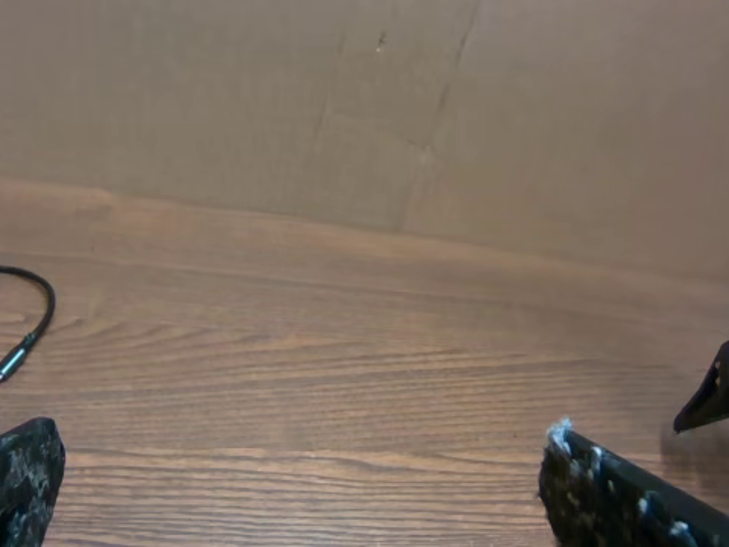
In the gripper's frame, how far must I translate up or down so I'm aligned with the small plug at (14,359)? down: 11.4 cm
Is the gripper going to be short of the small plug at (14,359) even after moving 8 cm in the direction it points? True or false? true
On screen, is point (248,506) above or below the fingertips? below
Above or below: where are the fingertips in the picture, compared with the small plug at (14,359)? below
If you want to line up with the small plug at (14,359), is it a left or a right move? left
